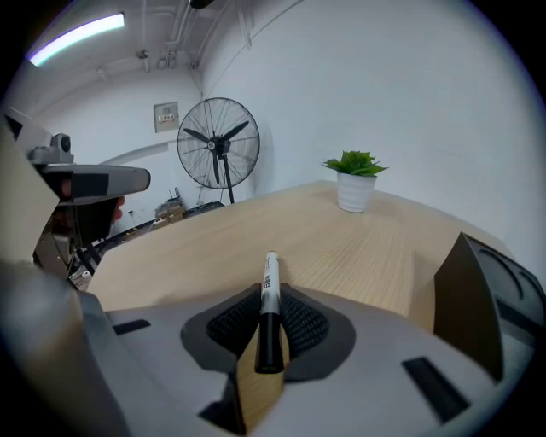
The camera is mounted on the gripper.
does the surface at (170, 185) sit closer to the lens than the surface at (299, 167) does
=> No
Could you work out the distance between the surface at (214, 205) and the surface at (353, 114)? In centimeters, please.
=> Best guess: 247.9cm.
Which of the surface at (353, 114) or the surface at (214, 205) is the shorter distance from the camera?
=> The surface at (353, 114) is nearer.
